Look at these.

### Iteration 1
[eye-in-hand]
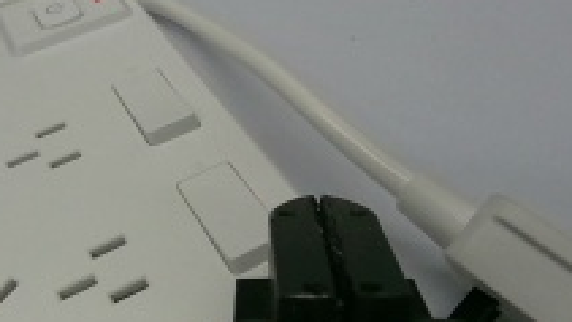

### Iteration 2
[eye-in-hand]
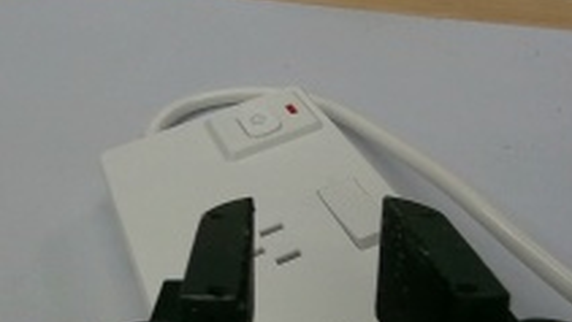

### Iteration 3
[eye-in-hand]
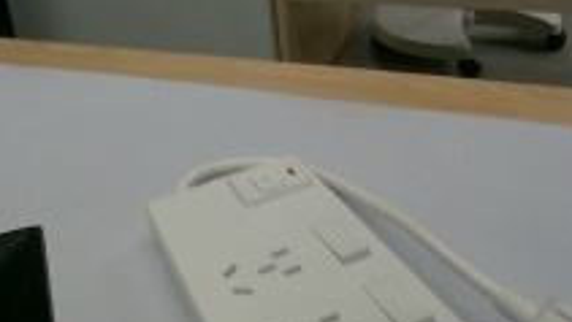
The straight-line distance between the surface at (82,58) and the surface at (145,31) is 45.0 inches.
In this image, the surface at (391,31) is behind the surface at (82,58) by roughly 49.2 inches.
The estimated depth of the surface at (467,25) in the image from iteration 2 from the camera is 12.2 inches.
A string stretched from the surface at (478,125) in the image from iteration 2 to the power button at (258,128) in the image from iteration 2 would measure 3.7 inches.
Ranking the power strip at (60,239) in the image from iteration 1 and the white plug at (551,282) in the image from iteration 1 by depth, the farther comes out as the power strip.
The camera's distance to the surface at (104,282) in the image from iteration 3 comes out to 11.1 inches.
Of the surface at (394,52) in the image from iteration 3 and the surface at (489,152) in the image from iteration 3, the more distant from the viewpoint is the surface at (394,52) in the image from iteration 3.
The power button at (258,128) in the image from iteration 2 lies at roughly 8.7 inches from the camera.
